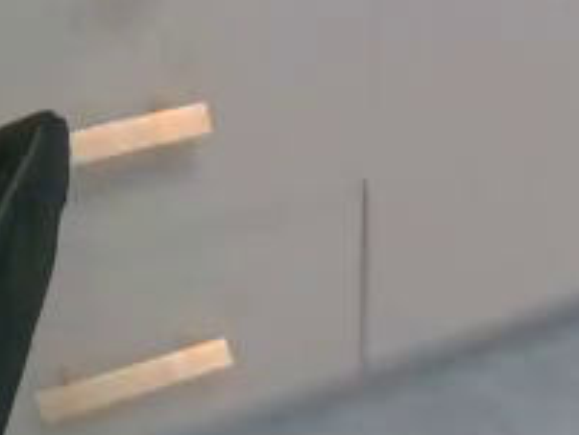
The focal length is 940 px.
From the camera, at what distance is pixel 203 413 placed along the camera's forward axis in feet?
2.875

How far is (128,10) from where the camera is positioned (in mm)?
595

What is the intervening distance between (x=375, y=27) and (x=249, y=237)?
196 mm

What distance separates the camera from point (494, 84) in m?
0.764

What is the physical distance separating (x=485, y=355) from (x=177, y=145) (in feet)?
1.467

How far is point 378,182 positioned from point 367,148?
4.1 centimetres

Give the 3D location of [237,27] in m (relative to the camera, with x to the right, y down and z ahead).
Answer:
(-0.034, -0.129, 0.634)

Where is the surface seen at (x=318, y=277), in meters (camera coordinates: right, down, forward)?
(0.027, 0.051, 0.817)

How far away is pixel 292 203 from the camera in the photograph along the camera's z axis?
75.2cm

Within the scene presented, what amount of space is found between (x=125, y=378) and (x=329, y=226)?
207mm

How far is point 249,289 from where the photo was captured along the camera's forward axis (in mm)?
791

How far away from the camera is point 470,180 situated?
32.47 inches

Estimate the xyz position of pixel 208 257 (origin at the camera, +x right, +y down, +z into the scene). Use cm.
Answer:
(-6.2, 3.1, 75.0)

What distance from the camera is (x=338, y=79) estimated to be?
69.4cm

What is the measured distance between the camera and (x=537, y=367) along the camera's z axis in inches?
37.56

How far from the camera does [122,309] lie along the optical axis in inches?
29.41
